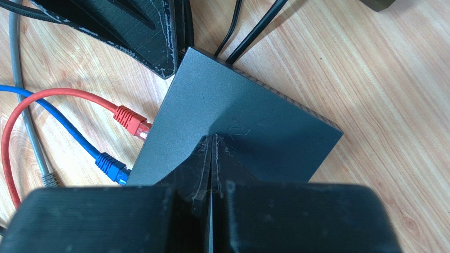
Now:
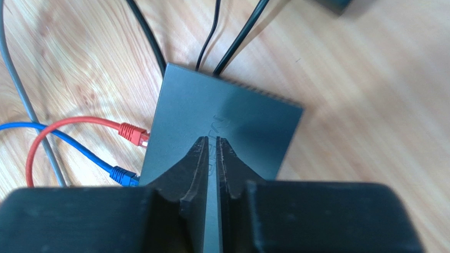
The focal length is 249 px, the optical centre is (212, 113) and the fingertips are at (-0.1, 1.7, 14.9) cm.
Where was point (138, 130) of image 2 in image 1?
[137, 118]
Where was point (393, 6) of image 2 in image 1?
[441, 3]
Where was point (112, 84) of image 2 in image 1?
[102, 71]
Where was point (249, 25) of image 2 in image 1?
[270, 14]
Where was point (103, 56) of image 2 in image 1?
[94, 38]
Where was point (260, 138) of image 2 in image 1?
[275, 148]
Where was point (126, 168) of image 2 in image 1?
[114, 156]
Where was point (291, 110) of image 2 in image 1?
[314, 118]
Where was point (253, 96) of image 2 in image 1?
[270, 97]
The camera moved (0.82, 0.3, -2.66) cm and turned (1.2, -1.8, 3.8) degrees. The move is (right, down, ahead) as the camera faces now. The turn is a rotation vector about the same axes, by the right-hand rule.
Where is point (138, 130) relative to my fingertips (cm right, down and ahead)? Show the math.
Same point in image 1: (137, 118)
Lens distortion: small
With the camera's turn undone = (137, 118) rotated by (-1.2, 1.8, -3.8) degrees = (146, 128)
Shift in x = 146 − 138 = 8 px, too small to triangulate
Depth by eye ≈ 21.0 cm
Right of the camera = (x − centre x) × depth / focal length = (138 − 212) × 21.0 / 249 = -6.2 cm
Down from the camera = (y − centre y) × depth / focal length = (130 − 113) × 21.0 / 249 = 1.4 cm
From the fingertips = (right, down, depth) − fingertips = (-6.2, 1.4, 21.0) − (-0.1, 1.7, 14.9) = (-6.1, -0.3, 6.1) cm
Would the fingertips close on that exact spot? no
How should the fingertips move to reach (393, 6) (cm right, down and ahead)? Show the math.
Same point in image 1: (441, 3)
Lens distortion: small
With the camera's turn undone = (441, 3) rotated by (-1.2, 1.8, -3.8) degrees = (446, -9)
Shift in x = 446 − 393 = 53 px
Pixels from centre = 446 − 212 = 234 px
Depth = (focal length × move right − pixels from centre × move ahead) / shift = (249 × 0.82 − 234 × (-2.66)) / 53 = (204.18 − (-622.44)) / 53 = 826.62 / 53 = 15.6 cm
Right of the camera ≈ 11.5 cm
Down from the camera ≈ -6.8 cm
From the fingertips = (right, down, depth) − fingertips = (11.5, -6.8, 15.6) − (-0.1, 1.7, 14.9) = (11.6, -8.5, 0.7) cm
Would the fingertips close on that exact spot? no
